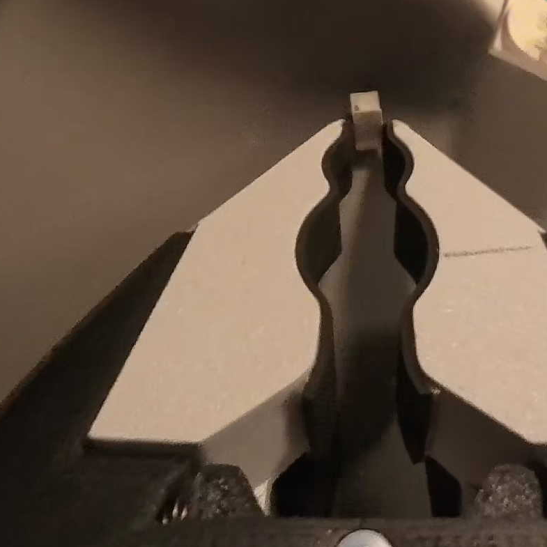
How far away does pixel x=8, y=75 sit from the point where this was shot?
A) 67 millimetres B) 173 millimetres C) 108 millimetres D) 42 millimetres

B)

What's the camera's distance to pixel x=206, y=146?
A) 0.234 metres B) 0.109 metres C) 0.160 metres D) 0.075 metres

C)

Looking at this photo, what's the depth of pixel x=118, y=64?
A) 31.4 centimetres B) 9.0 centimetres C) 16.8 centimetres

C)

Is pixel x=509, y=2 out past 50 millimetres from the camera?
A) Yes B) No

A)

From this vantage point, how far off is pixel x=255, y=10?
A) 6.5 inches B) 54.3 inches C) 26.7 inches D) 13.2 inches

A)

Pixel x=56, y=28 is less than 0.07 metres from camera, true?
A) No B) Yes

A)

